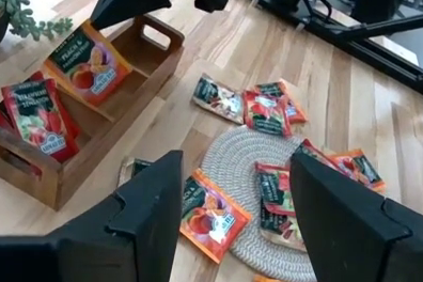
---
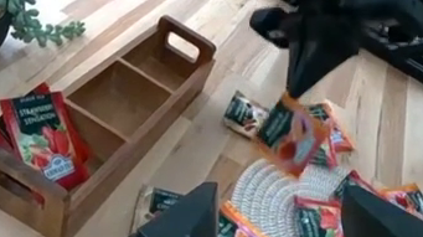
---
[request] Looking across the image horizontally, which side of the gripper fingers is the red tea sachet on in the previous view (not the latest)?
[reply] left
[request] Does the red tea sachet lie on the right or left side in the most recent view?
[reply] right
